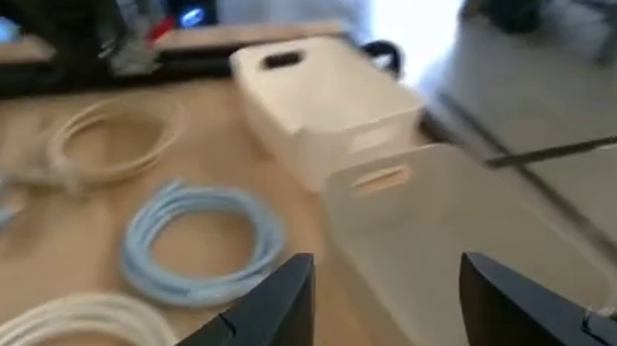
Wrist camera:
Which is farther out, the point at (x=83, y=124) or the grey bin at (x=417, y=262)?
Answer: the point at (x=83, y=124)
I'd like the distance from the camera to the point at (x=46, y=55). Roughly is fine.
Answer: around 66 cm
Range to the point at (x=287, y=98)? Roughly is fine.
Answer: around 59 cm
What's the straight distance from the point at (x=14, y=136) over to the grey bin at (x=417, y=262)? Roughly is fine.
Answer: around 45 cm
